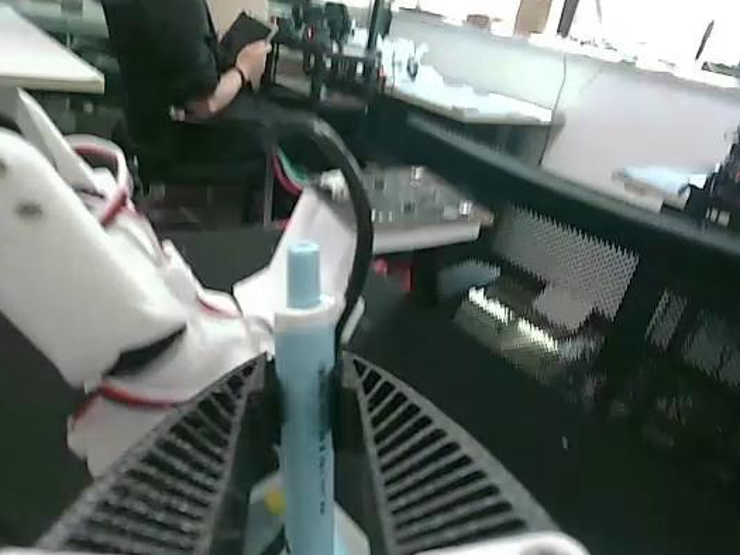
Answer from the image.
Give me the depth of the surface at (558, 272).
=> The depth is 0.6 m.
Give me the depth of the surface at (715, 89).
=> The depth is 2.1 m.
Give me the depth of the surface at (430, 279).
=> The depth is 0.7 m.
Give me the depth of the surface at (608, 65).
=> The depth is 2.3 m.
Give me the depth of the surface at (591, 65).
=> The depth is 2.4 m.
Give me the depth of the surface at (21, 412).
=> The depth is 0.4 m.
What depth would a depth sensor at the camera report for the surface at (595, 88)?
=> The depth is 2.4 m.
